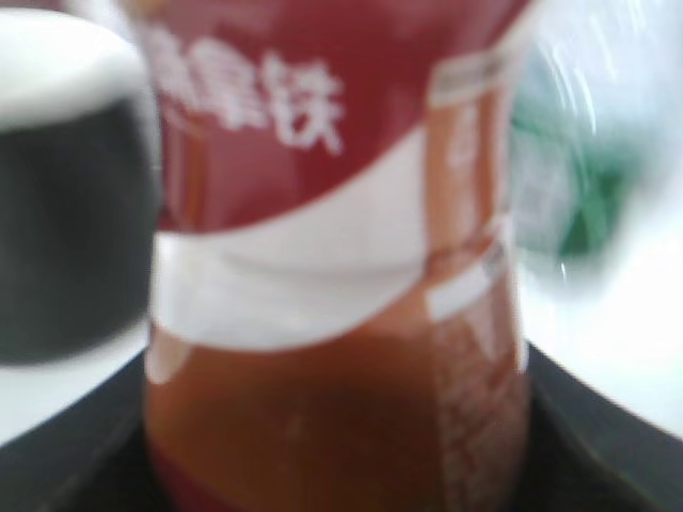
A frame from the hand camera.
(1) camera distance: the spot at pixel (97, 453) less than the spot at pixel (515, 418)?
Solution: yes
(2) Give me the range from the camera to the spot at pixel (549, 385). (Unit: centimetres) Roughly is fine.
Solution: It's 9 centimetres away.
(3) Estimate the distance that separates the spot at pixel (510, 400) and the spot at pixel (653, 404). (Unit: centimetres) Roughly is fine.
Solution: That's roughly 8 centimetres.
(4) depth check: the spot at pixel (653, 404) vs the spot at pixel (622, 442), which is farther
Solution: The spot at pixel (653, 404) is further.
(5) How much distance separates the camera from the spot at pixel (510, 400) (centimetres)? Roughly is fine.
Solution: 9 centimetres or so.
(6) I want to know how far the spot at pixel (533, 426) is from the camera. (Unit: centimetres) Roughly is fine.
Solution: It's roughly 8 centimetres from the lens.
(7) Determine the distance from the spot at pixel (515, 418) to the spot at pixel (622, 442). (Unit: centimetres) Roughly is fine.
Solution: Around 2 centimetres, point to point.
